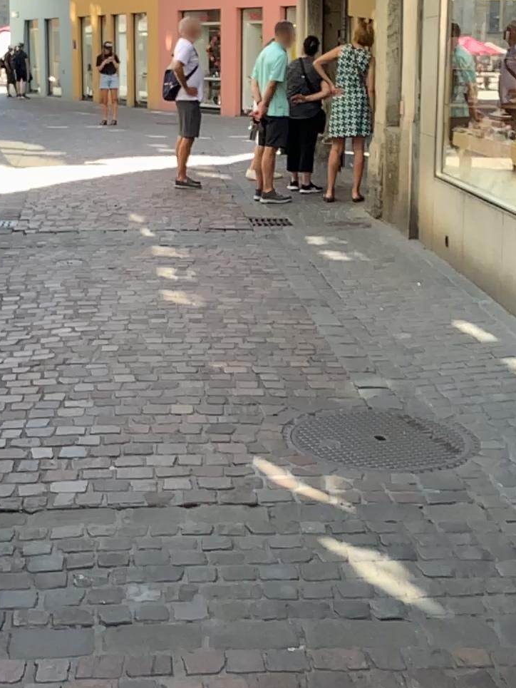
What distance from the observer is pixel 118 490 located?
378 centimetres

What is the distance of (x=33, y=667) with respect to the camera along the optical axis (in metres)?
2.72

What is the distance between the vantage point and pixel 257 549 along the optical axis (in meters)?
3.37

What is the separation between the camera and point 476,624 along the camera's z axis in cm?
296

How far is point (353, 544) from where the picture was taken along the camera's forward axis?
3.42 m
